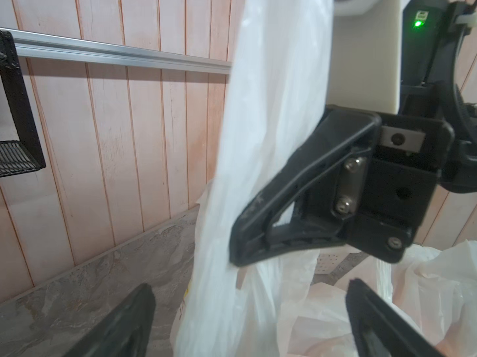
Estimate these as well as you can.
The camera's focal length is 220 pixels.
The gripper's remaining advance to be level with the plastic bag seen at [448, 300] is 14.7 centimetres.
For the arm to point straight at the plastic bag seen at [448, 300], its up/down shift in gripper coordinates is 23.2 centimetres down.
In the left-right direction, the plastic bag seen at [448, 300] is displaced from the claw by 29.8 centimetres to the right.
